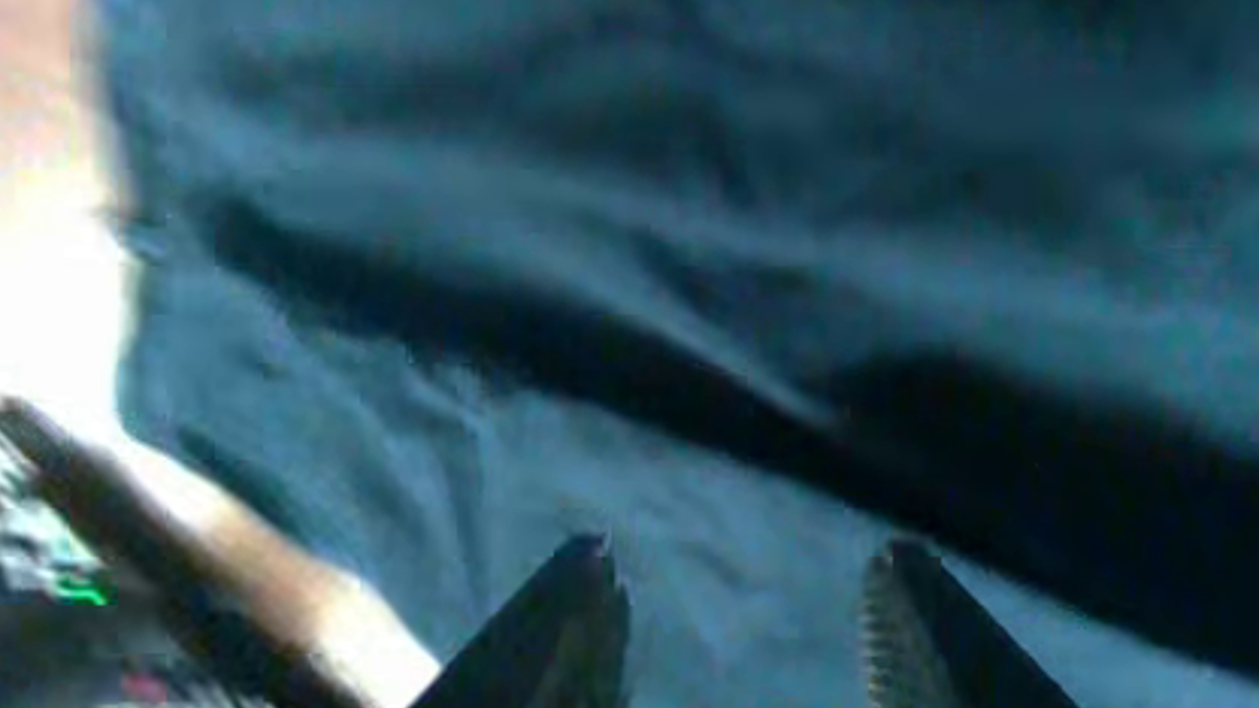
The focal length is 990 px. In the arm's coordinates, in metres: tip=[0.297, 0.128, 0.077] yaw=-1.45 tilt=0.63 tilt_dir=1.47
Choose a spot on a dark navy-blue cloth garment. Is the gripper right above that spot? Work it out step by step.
Dark navy-blue cloth garment: pixel (951, 113)
Going straight down, the gripper lands at: (1048, 312)
Offset right in the picture ≈ -0.019 m
Offset up in the picture ≈ 0.032 m
Picture right, in the arm's axes = (cos(yaw), sin(yaw)) = (cos(-1.45), sin(-1.45)) = (0.121, -0.993)
Picture up, in the arm's axes = (-sin(yaw), cos(yaw)) = (0.993, 0.121)
Move = offset right × picture right + offset up × picture up = -0.019 × (0.121, -0.993) + 0.032 × (0.993, 0.121) = (0.029, 0.023) m
Goal = tip + move = (0.297, 0.128) + (0.029, 0.023) = (0.326, 0.151) m
Distance to move = √(0.029² + 0.023²) = 0.037 m
Lined up (within 0.02 m)? 0.037 ≥ 0.02, so no
